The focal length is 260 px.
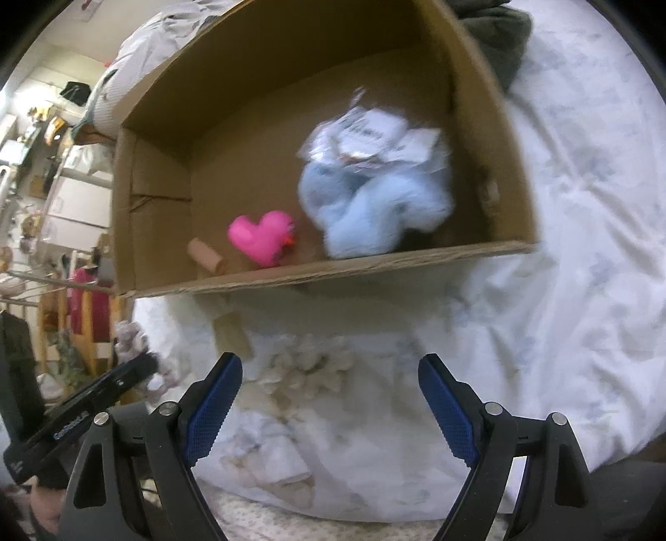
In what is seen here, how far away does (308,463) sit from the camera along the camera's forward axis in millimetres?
171

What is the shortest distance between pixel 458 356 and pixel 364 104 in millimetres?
194

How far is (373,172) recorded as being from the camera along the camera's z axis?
0.117m

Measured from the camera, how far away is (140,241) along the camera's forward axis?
19.8 centimetres

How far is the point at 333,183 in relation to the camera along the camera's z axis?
13.9 centimetres

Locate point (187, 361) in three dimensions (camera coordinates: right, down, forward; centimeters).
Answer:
(-16.4, 8.4, 25.0)

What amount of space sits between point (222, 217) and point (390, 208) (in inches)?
7.44

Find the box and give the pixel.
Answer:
(333, 271)

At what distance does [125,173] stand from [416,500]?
38.3cm

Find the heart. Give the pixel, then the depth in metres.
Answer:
(260, 237), 0.177 metres

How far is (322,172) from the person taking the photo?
0.141 meters

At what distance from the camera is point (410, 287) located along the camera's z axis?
0.153 m

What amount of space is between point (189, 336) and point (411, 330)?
22.9cm

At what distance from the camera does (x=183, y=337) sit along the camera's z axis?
25.5 cm

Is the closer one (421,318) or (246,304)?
(421,318)

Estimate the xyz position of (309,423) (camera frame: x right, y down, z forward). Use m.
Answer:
(-0.017, 0.104, 0.178)

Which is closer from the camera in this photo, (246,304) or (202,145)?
(246,304)

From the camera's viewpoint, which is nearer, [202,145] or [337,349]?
[337,349]

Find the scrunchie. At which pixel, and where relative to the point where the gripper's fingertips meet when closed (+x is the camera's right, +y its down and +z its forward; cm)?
(129,337), offset (-16.3, 0.3, 2.7)

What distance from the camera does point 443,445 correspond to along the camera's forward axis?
0.134m
